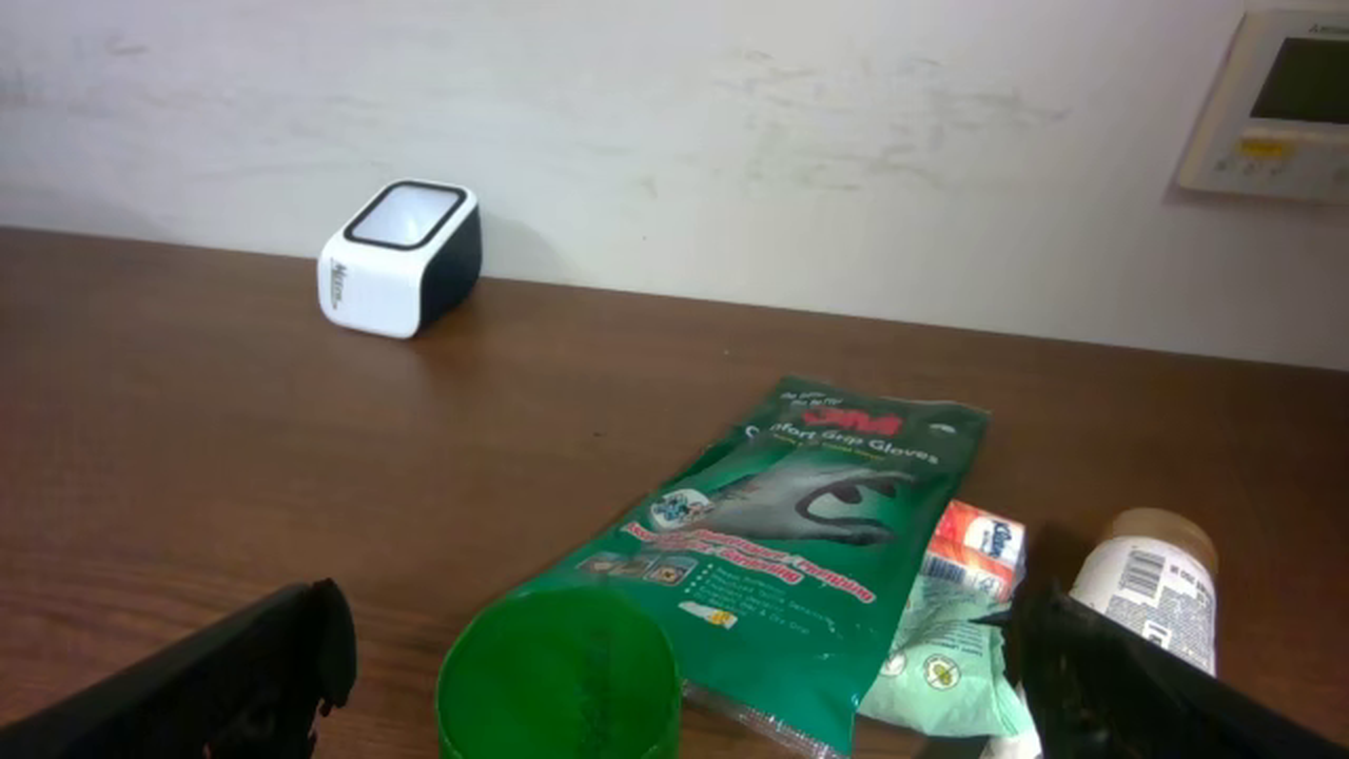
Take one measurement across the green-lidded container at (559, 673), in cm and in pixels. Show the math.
Physical size: about 6.3 cm
Edge pixels: (441, 672), (675, 672)
Size in the image = 675 - 441 = 234 px
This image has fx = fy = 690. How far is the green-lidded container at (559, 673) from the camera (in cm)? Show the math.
Depth = focal length * physical size / size in the image = 690 * 6.3 / 234 = 18.6 cm
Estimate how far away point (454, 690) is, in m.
0.178
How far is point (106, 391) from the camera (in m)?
0.432
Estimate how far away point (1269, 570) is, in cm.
36.4
